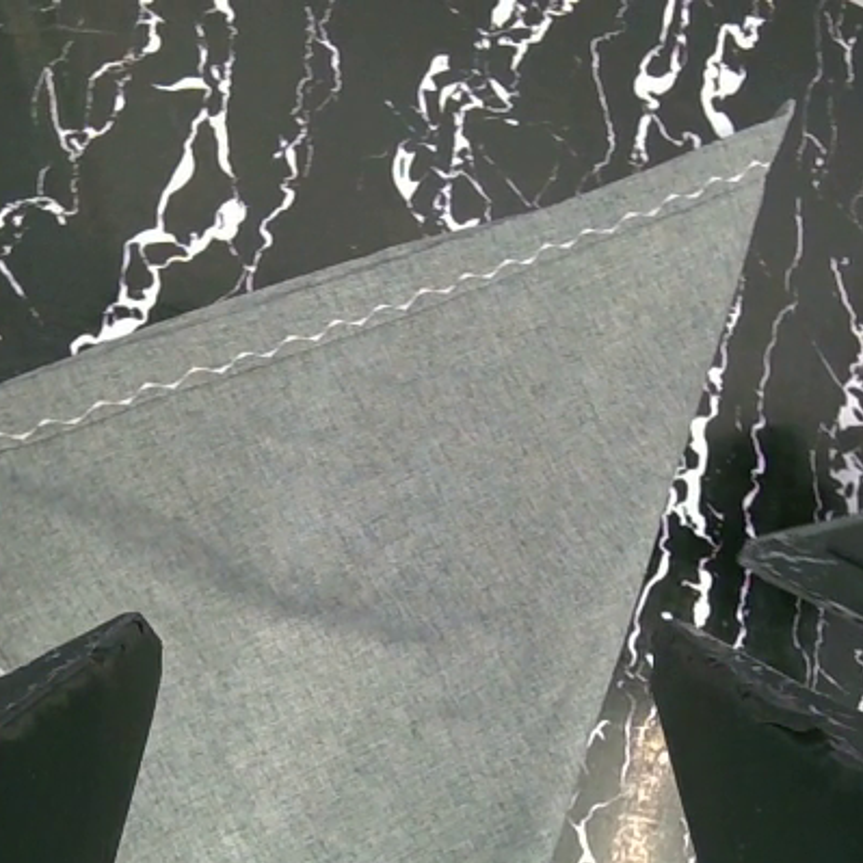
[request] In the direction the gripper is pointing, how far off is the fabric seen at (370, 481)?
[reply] 188 mm.
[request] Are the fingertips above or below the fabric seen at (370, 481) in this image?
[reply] In the image, the fingertips are below the fabric seen at (370, 481).
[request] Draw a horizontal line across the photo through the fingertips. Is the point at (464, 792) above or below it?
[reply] The point at (464, 792) appears below the fingertips in the photo.
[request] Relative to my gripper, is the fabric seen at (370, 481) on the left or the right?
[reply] Confirmed: left.
